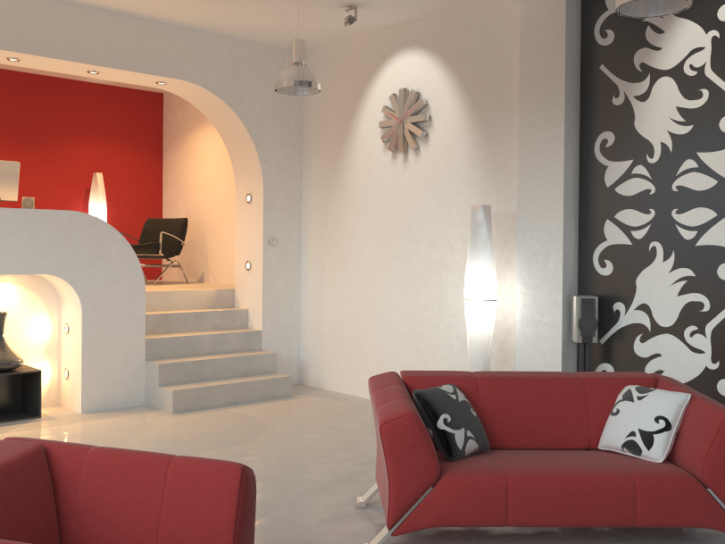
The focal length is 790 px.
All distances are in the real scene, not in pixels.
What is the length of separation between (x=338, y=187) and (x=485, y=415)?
13.2 feet

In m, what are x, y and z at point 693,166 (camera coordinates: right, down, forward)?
(2.18, -0.70, 5.30)

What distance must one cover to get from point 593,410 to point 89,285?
4.39 metres

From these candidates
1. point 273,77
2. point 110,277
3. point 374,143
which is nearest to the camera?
point 110,277

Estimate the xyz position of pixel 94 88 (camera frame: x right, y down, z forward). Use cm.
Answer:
(-338, -231, 983)

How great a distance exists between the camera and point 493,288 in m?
6.04

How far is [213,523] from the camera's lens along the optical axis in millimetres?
2644

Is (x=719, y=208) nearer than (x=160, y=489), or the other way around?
(x=160, y=489)

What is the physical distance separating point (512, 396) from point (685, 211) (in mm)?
1970

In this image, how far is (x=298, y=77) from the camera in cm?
621

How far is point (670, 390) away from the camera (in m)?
4.31

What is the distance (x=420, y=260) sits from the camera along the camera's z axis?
7.10 m

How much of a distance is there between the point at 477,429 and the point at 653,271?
2.13 meters

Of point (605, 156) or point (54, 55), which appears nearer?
point (605, 156)

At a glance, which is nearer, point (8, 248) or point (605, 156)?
point (605, 156)

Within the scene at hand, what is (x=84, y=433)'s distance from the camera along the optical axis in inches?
237

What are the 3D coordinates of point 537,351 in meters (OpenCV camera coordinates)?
(1.30, 0.59, 5.97)

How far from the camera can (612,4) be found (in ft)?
18.7

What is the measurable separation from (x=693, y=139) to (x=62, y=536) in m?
4.50

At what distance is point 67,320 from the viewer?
696cm

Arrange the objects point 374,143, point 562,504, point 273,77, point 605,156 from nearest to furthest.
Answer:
1. point 562,504
2. point 605,156
3. point 374,143
4. point 273,77

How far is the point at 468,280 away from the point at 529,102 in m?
1.42

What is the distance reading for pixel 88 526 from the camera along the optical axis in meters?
2.68
